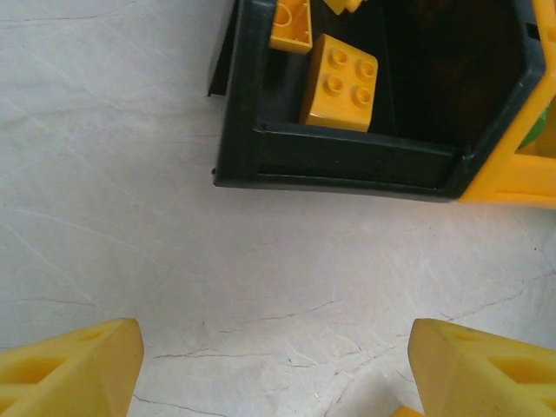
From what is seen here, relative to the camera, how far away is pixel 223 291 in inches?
5.95

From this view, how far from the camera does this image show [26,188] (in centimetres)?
13.4

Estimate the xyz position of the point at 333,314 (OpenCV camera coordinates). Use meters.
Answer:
(0.029, 0.051, 0.166)

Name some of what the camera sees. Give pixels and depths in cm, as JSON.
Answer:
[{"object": "yellow brick", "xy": [340, 82], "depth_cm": 16.5}]

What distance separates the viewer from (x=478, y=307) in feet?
0.646

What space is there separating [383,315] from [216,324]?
86mm

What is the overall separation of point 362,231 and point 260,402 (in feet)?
0.315

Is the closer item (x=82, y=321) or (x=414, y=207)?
(x=82, y=321)

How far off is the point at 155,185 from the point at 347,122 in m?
0.096

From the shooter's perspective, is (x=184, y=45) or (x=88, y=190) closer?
(x=88, y=190)

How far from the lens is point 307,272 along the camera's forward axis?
0.166 m

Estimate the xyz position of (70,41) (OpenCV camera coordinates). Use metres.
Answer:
(-0.091, -0.076, 0.152)

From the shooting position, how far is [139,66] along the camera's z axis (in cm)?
16.0

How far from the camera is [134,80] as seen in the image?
15.8cm

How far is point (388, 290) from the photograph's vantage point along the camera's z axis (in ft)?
0.588

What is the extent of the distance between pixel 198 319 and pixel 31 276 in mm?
66

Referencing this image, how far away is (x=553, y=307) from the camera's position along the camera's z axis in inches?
8.57

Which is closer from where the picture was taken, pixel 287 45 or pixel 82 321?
pixel 82 321
